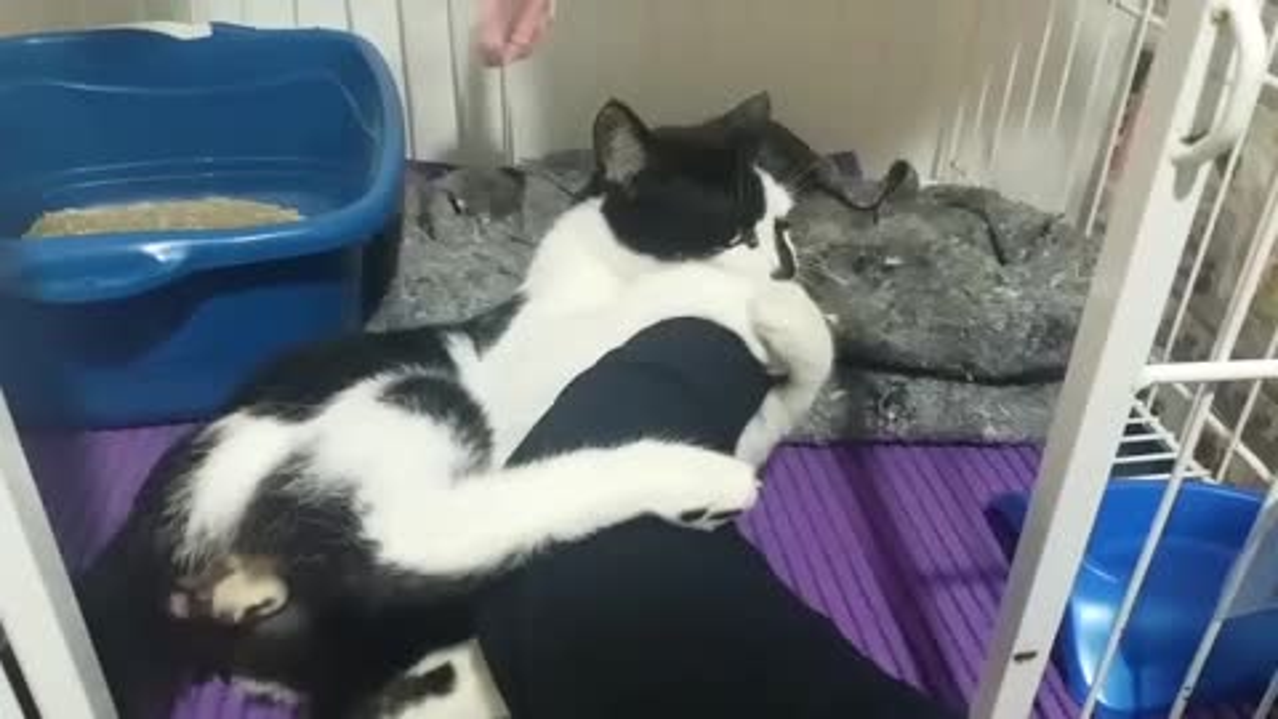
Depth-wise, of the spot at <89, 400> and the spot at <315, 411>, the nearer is the spot at <315, 411>.
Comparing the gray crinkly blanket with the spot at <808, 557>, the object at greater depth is the gray crinkly blanket.
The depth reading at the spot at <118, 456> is 915 mm.
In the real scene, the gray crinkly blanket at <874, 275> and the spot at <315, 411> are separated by 384 mm, point to point.
